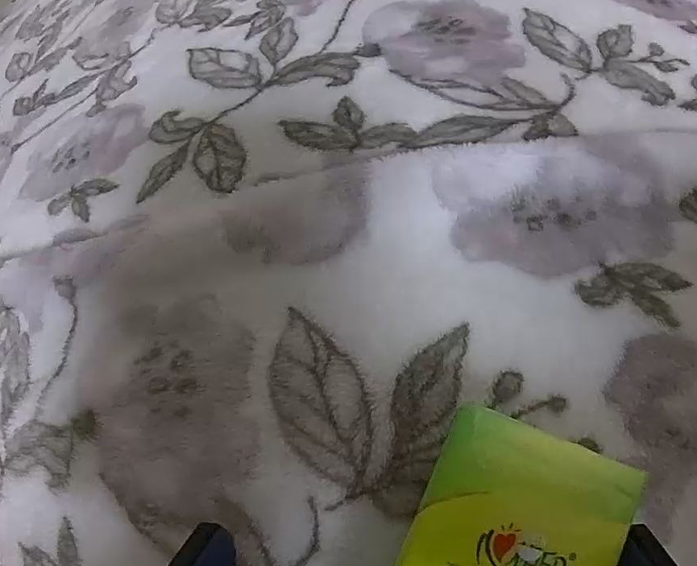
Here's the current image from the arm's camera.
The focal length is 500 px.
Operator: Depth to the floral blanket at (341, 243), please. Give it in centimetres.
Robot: Its depth is about 14.7 cm.
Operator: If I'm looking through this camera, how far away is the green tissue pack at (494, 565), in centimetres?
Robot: Depth: 8.3 cm.
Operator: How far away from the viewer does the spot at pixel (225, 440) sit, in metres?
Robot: The spot at pixel (225, 440) sits about 0.129 m away.
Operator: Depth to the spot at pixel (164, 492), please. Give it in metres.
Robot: Roughly 0.125 m.
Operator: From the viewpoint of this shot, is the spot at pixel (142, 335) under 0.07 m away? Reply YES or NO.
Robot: NO.
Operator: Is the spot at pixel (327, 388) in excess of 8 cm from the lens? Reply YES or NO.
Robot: YES.
